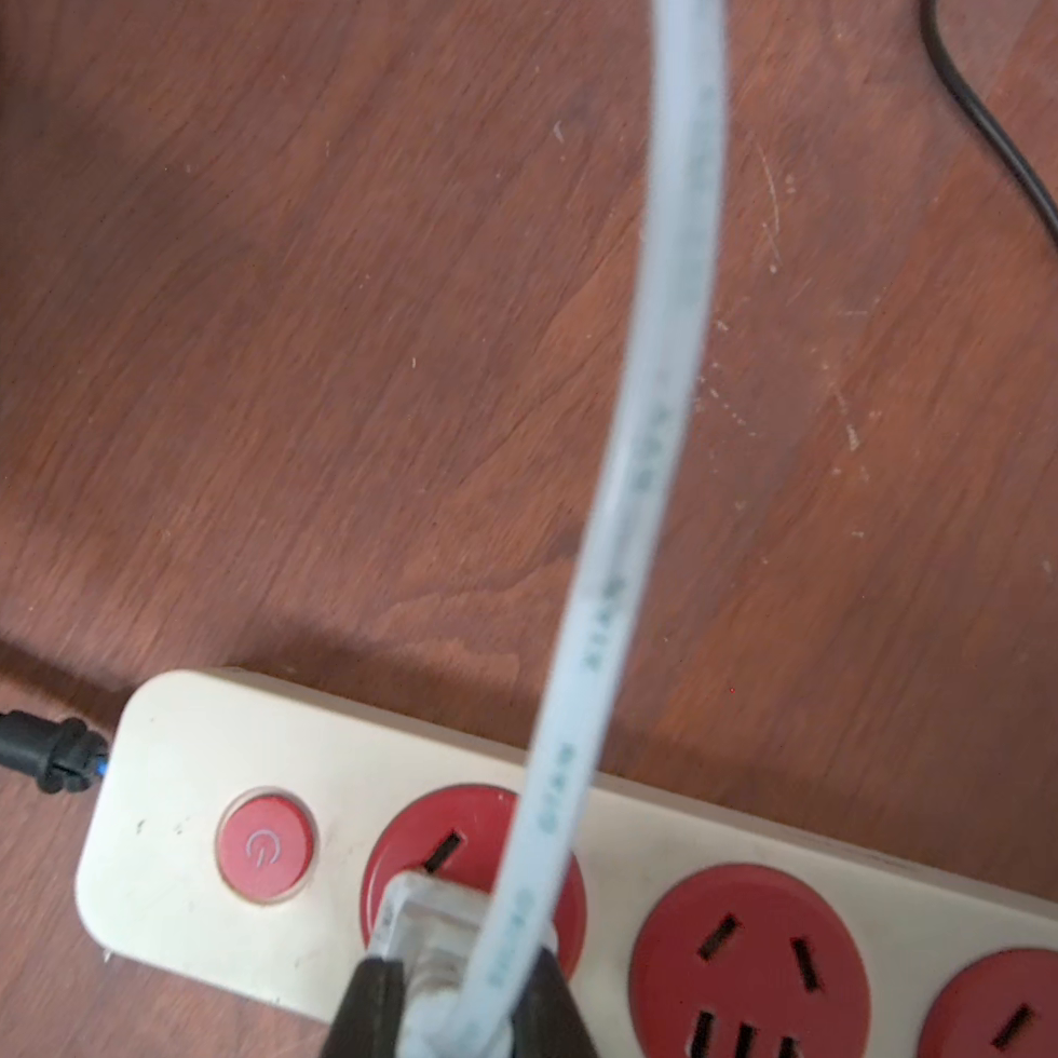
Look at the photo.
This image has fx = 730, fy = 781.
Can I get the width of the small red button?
about 1.6 cm

